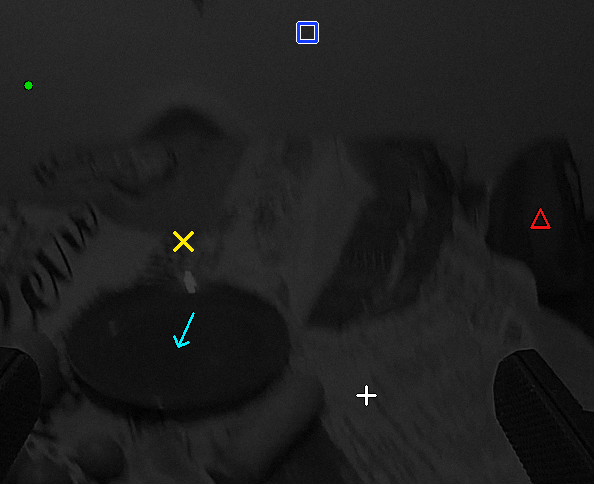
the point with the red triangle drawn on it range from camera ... 4.6 feet
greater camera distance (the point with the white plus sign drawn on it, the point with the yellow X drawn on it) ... The point with the yellow X drawn on it
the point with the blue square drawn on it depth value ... 4.6 feet
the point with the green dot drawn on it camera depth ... 4.7 feet
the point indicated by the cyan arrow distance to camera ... 1.5 feet
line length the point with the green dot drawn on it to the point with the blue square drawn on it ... 2.8 feet
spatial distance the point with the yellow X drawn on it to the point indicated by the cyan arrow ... 0.7 feet
